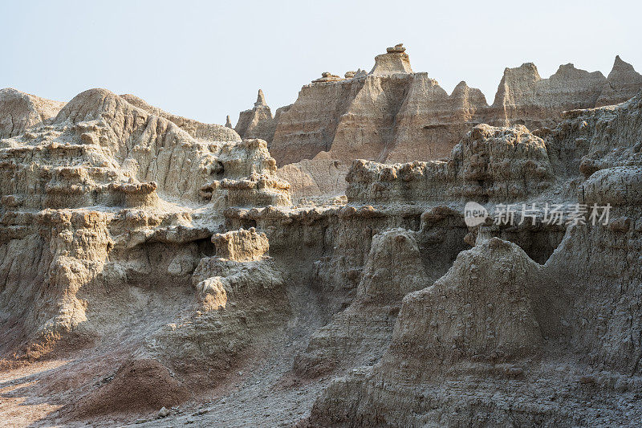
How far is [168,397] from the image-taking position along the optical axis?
16891 millimetres

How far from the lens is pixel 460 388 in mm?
11484

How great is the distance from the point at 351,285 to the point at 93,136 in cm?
1497

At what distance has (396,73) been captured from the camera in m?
46.7

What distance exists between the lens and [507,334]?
11625mm

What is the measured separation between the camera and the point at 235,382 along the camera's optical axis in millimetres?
17969

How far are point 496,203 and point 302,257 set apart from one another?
313 inches

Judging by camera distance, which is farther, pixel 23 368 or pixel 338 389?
pixel 23 368

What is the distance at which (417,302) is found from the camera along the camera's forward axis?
12.9 meters

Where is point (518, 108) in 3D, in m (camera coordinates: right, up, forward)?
(12.09, 6.45, 38.75)

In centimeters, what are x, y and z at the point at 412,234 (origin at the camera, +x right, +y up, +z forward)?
(266, -60, 1828)

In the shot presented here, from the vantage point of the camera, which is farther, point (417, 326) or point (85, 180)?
point (85, 180)

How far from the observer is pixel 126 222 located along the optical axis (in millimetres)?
24000

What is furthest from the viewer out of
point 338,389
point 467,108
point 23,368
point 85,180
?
point 467,108

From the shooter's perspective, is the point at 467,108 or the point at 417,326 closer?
the point at 417,326

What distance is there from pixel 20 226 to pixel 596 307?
23550 mm

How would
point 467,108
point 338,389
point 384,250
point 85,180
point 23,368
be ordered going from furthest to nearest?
1. point 467,108
2. point 85,180
3. point 23,368
4. point 384,250
5. point 338,389

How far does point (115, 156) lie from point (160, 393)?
1539 cm

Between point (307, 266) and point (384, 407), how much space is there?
1059cm

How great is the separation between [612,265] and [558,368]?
7.37 feet

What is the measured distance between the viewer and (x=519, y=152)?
56.5 ft

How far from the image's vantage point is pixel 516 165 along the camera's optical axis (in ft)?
56.0

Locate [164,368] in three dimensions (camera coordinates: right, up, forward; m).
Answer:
(-4.28, -4.25, 17.33)
